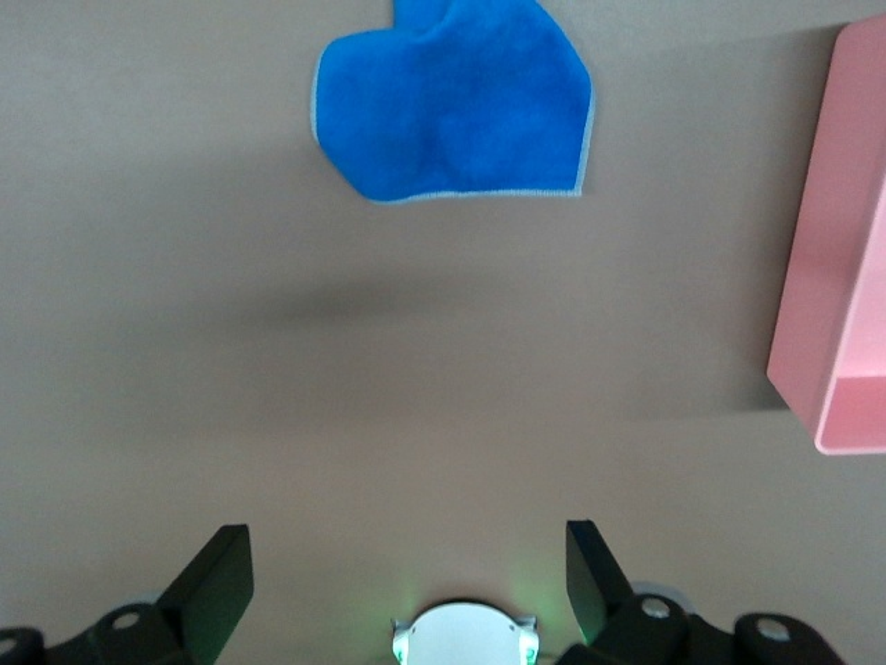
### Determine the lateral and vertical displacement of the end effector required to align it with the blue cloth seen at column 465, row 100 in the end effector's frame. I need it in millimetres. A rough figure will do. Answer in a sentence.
The gripper should go 29 mm to the right and 212 mm up.

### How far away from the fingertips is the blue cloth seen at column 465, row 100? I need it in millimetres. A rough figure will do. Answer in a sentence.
Right now, the blue cloth is 353 mm from the gripper tips.

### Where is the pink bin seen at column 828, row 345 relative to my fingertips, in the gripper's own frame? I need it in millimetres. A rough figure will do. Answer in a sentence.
You'd move 307 mm to the right, 23 mm up and 245 mm forward.

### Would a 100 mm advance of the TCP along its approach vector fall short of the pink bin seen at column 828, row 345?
yes

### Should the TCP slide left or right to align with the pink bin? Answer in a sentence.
In the photo, the pink bin is found to the right of the gripper.

